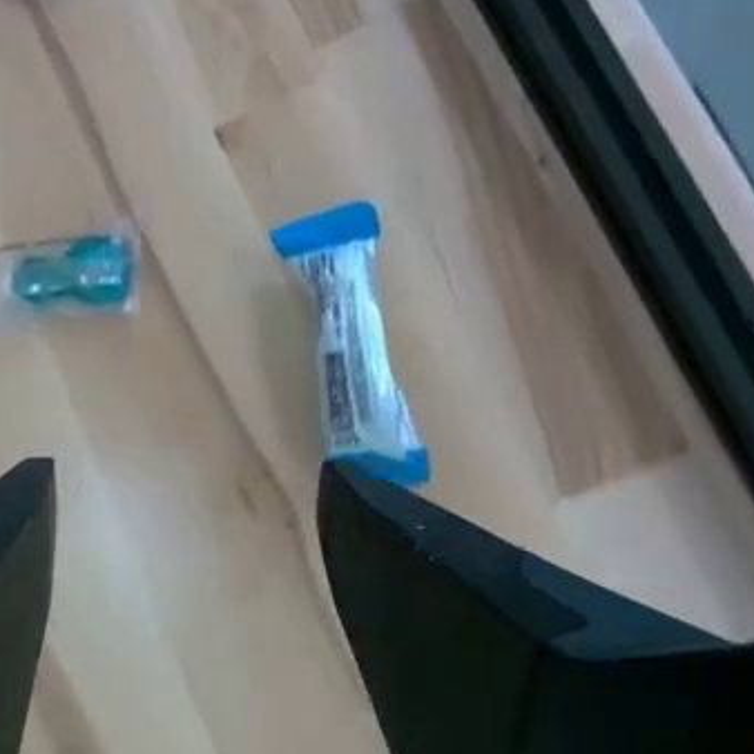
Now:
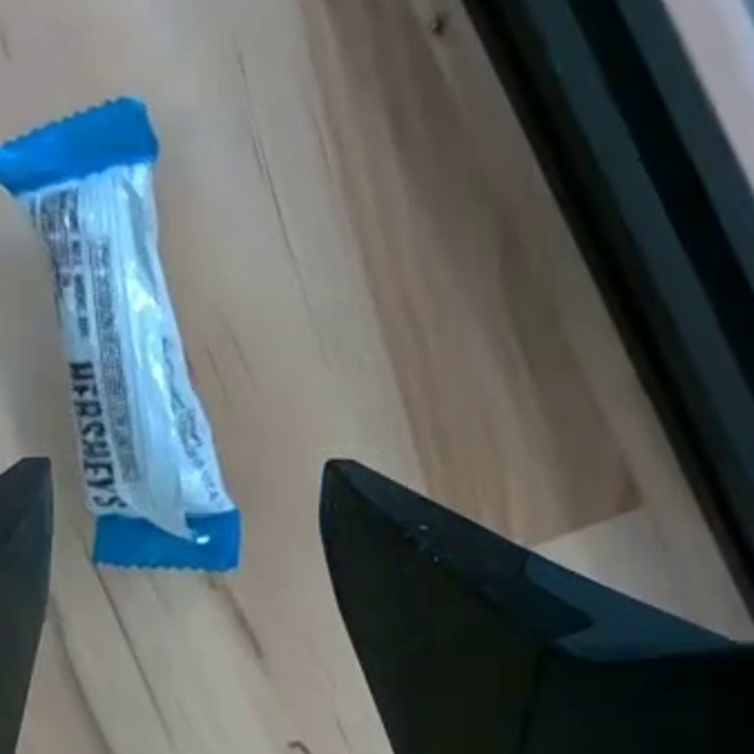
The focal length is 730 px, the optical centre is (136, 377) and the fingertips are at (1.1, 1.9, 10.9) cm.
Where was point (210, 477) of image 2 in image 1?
[413, 424]
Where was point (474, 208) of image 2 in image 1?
[571, 270]
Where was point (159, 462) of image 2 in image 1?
[386, 412]
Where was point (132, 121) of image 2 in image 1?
[367, 214]
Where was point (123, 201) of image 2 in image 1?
[362, 259]
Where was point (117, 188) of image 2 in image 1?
[357, 251]
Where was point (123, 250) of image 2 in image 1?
[362, 287]
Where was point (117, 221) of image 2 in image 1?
[358, 271]
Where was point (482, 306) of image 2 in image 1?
[579, 327]
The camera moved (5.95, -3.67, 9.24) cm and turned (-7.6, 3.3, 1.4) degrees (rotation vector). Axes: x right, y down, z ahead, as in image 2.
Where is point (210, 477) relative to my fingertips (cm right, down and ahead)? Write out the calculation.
Same point in image 1: (413, 424)
Lens distortion: small
Without the rotation = (413, 424) rotated by (7.6, -3.3, -1.4) degrees = (366, 321)
Parallax in x = 366 - 210 = 156 px
Pixels from centre = 366 - 136 = 230 px
Depth = (focal length * move right - pixels from centre * move ahead) / parallax = (730 * 5.95 - 230 * 9.24) / 156 = (4343.5 - 2125.2) / 156 = 2218.3 / 156 = 14.2 cm
Right of the camera = (x - centre x) * depth / focal length = (210 - 136) * 14.2 / 730 = 1.4 cm
Down from the camera = (y - centre y) * depth / focal length = (477 - 377) * 14.2 / 730 = 1.9 cm
From the fingertips = (right, down, depth) - fingertips = (1.4, 1.9, 14.2) - (1.1, 1.9, 10.9) = (0.3, 0.0, 3.3) cm
Is that point where the fingertips would close? no
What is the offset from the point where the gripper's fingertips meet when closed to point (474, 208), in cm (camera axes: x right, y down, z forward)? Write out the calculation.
Same point in image 1: (571, 270)
Lens distortion: too large to triangulate
Estimated depth: about 14.3 cm
Right of the camera = (x - centre x) * depth / focal length = (474 - 136) * 14.3 / 730 = 6.6 cm
Down from the camera = (y - centre y) * depth / focal length = (208 - 377) * 14.3 / 730 = -3.3 cm
From the fingertips = (right, down, depth) - fingertips = (6.6, -3.3, 14.3) - (1.1, 1.9, 10.9) = (5.5, -5.2, 3.4) cm
Is that point where the fingertips would close? no
